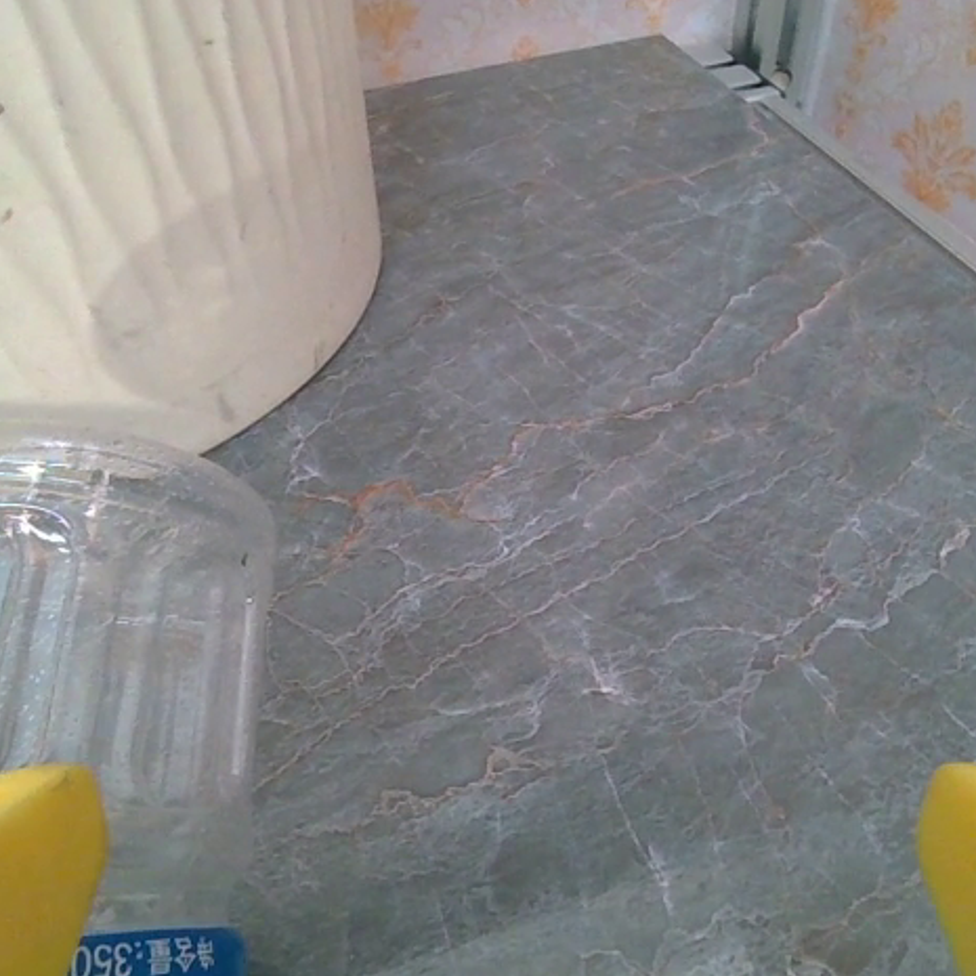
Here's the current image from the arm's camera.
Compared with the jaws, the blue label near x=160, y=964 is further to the left in the image.
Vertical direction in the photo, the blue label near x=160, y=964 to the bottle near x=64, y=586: up.
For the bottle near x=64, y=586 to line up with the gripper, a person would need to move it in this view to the right.
